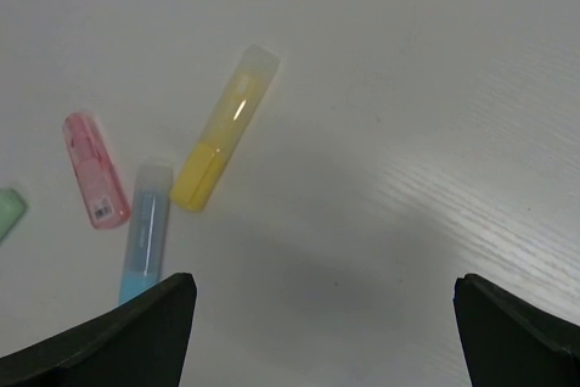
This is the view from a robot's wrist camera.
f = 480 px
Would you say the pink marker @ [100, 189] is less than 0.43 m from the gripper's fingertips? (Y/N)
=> Y
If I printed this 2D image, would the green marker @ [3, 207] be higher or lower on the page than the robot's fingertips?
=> higher
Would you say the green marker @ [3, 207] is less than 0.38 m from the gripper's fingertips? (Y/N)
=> Y
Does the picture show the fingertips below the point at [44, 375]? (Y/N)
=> N
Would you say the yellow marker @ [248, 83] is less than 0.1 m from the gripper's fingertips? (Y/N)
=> N
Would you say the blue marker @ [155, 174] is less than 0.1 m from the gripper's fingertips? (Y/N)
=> N
